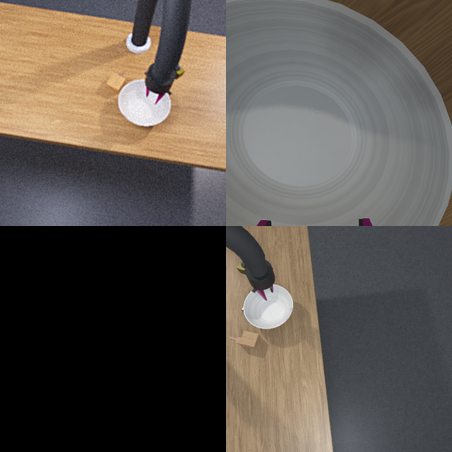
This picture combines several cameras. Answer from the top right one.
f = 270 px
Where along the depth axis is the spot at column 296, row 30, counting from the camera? 14.0 centimeters
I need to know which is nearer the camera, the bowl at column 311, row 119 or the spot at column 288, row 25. the spot at column 288, row 25
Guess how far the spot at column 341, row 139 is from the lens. 18.5 centimeters
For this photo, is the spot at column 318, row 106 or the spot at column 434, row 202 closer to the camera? the spot at column 434, row 202
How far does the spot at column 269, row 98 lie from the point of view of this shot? 17.7 centimeters
